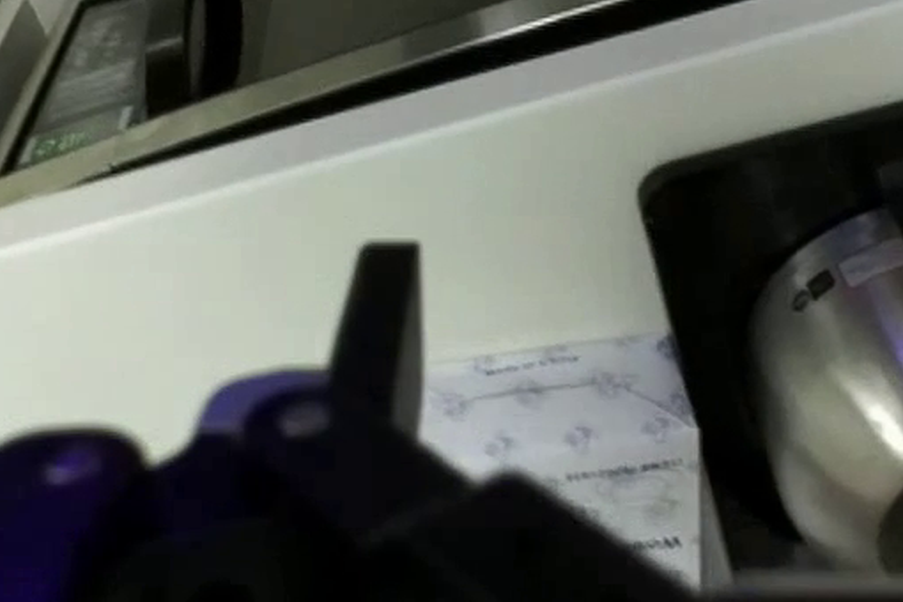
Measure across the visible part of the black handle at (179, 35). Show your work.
True size ≈ 5.5 cm
Edge pixels: (146, 35), (241, 35)
Apparent size = 241 - 146 = 95 px
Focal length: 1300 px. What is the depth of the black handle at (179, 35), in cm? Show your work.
Distance from the camera = focal length * true size / apparent size = 1300 * 5.5 / 95 = 75.3 cm
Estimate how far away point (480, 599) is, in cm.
8.6
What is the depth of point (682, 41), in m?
0.579
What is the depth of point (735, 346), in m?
0.624
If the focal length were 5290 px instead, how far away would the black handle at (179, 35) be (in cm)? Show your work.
Distance from the camera = focal length * true size / apparent size = 5290 * 5.5 / 95 = 306.3 cm
